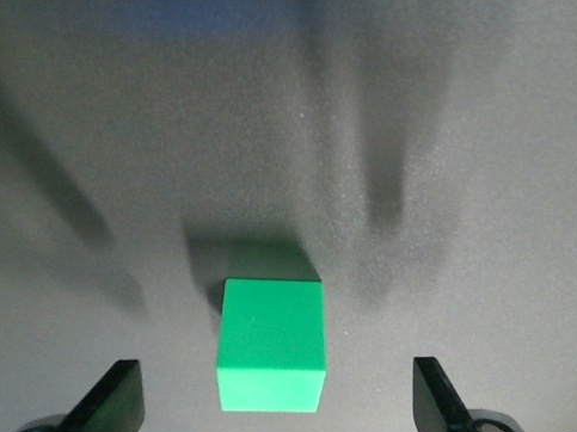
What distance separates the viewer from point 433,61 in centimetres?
10.3

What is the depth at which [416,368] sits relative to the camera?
0.142 metres

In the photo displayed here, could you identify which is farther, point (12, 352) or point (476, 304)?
point (12, 352)

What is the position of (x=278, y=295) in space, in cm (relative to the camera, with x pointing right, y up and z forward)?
(-0.3, -2.8, 16.2)

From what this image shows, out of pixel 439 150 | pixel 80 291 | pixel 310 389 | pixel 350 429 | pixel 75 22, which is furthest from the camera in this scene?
pixel 350 429

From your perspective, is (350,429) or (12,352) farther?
(350,429)

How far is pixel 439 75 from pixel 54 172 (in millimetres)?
105

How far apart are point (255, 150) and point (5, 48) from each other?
0.060 m

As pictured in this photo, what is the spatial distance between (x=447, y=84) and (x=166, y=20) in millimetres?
65

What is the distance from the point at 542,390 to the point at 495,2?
0.214 meters

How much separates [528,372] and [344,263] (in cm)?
12.9

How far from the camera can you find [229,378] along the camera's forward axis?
14.8cm

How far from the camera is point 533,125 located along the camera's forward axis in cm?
11.5

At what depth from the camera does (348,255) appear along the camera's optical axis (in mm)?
155

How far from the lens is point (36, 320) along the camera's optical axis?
0.615 ft

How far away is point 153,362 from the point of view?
213mm

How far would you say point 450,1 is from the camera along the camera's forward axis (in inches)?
3.68

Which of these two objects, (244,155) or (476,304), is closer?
(244,155)

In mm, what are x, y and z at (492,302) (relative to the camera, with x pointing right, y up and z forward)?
(79, -33, 175)

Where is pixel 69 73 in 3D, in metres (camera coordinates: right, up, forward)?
(-0.050, 0.033, 0.108)

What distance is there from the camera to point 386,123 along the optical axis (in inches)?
4.56

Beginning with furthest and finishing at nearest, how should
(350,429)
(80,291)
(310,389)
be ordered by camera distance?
(350,429), (80,291), (310,389)

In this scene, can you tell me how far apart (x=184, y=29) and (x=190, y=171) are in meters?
0.041
